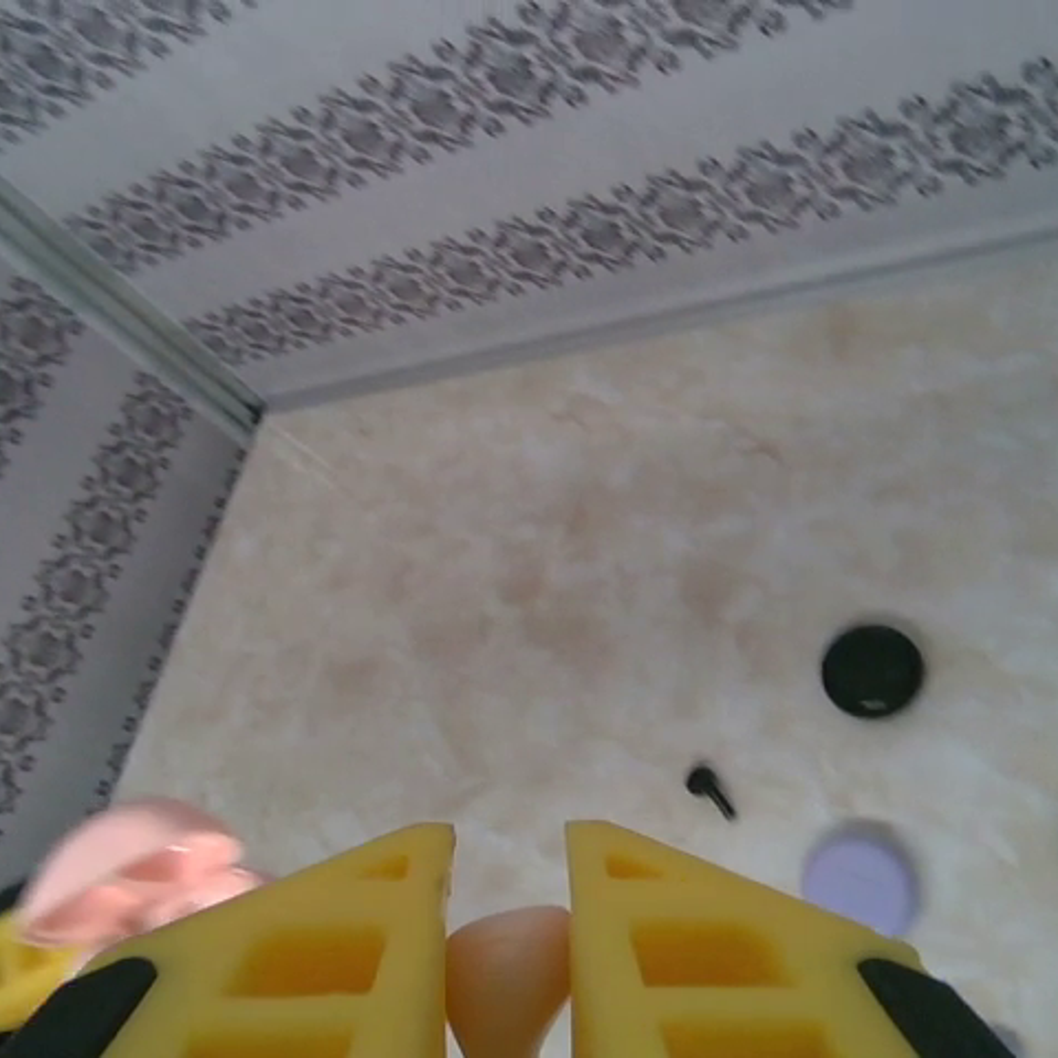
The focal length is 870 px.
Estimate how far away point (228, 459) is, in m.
0.913
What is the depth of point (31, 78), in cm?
60.5
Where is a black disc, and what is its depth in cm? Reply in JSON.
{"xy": [873, 671], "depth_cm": 42.5}
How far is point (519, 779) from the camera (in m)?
0.519
